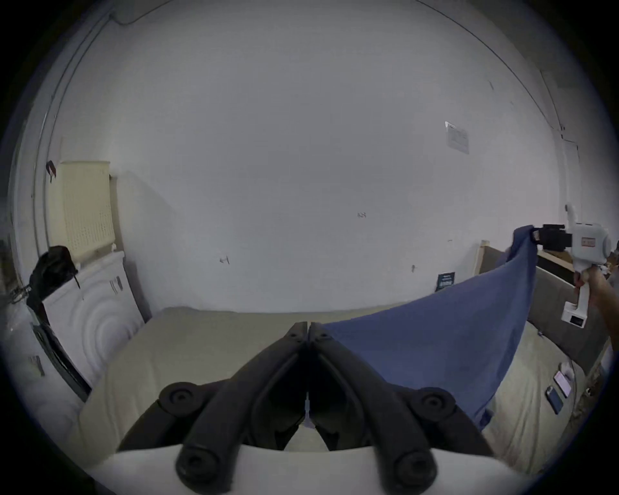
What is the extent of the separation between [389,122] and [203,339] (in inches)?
50.54

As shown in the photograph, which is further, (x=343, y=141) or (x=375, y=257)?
(x=375, y=257)

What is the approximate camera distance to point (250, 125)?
0.639 m

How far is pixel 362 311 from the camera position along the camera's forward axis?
881 mm

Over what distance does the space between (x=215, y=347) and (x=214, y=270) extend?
0.369 m

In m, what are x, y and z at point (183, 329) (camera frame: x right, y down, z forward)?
(-0.575, 0.368, 0.651)

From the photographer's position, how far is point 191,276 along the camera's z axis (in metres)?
0.799

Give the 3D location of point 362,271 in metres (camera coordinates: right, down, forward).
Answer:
(0.259, 0.116, 0.878)

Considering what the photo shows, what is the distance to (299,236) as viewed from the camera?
80.0 centimetres

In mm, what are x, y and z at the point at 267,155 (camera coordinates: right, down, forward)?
(-176, -388, 689)

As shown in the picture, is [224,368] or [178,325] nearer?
[224,368]

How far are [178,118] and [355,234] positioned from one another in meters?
1.030

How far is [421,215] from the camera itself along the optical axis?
83.3 cm

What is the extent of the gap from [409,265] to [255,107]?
1.081m

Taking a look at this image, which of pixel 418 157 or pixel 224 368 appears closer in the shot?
pixel 224 368

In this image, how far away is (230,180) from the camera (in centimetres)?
70.1

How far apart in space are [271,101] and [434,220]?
3.303 ft

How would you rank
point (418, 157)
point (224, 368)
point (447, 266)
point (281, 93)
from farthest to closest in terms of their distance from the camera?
point (447, 266) > point (418, 157) > point (281, 93) > point (224, 368)

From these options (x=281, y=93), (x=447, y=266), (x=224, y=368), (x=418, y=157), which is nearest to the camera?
(x=224, y=368)

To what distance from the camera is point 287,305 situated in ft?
2.903

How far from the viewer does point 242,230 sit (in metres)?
0.767

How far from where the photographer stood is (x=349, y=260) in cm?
85.5

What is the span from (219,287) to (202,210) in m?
0.381
